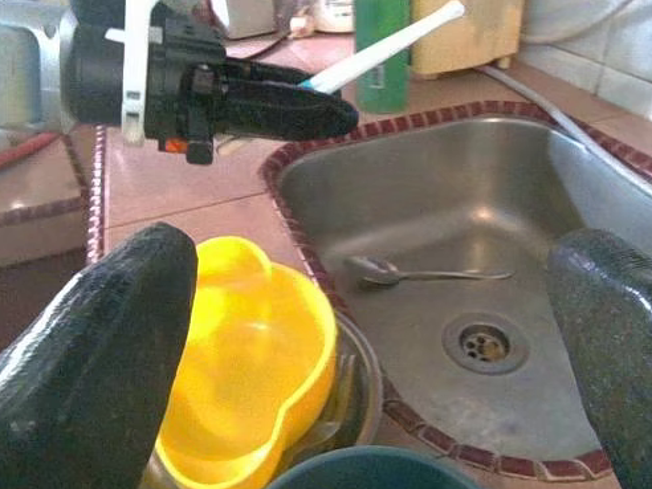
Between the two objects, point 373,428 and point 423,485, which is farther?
point 373,428

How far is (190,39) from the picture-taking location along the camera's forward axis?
25.4 centimetres

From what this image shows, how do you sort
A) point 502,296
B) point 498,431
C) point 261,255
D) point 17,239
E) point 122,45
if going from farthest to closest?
point 17,239 > point 502,296 > point 498,431 > point 261,255 > point 122,45

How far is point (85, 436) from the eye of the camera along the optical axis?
0.204 ft

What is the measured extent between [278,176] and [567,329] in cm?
46.3

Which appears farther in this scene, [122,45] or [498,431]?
[498,431]

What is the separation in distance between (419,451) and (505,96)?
485mm

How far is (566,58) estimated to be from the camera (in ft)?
2.10

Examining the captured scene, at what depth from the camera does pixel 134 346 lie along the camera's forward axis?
73 mm

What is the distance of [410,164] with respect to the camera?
0.62 m

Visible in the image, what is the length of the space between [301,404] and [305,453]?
0.02 metres

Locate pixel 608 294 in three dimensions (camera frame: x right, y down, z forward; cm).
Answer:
(4.1, 0.7, 7.7)

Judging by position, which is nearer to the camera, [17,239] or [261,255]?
[261,255]

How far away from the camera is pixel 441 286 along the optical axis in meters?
0.61

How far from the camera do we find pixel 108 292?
0.07 m

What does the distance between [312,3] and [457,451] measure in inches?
31.62

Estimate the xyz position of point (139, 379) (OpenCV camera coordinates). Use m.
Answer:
(-0.026, 0.019, 0.075)

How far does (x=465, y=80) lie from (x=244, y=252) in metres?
0.48

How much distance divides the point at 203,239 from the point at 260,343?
16.0 centimetres

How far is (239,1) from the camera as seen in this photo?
2.899ft

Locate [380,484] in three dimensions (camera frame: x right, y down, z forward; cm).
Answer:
(1.7, 7.5, 17.0)

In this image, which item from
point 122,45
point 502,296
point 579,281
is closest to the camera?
point 579,281

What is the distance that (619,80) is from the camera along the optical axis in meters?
0.58
